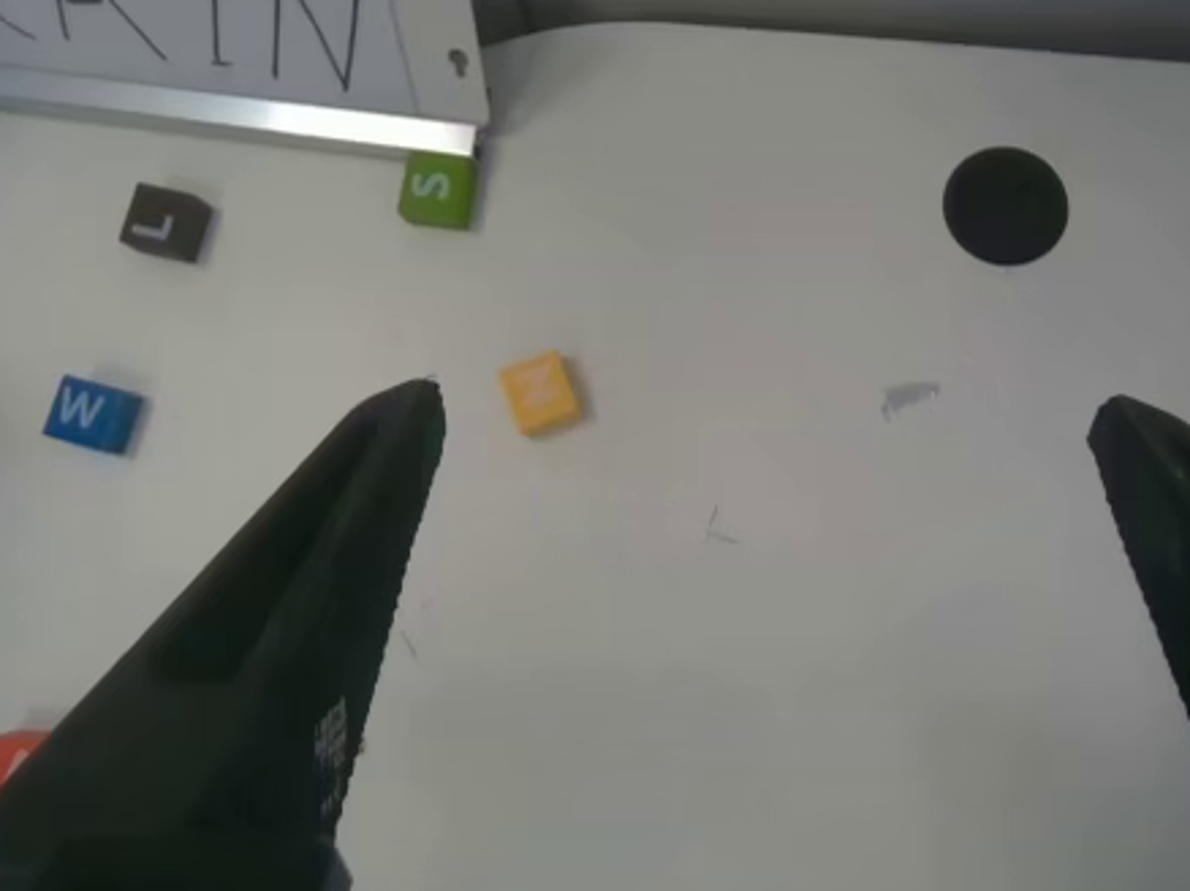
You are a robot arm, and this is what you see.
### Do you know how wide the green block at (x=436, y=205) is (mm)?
roughly 34 millimetres

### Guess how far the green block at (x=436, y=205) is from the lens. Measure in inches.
roughly 15.9 inches

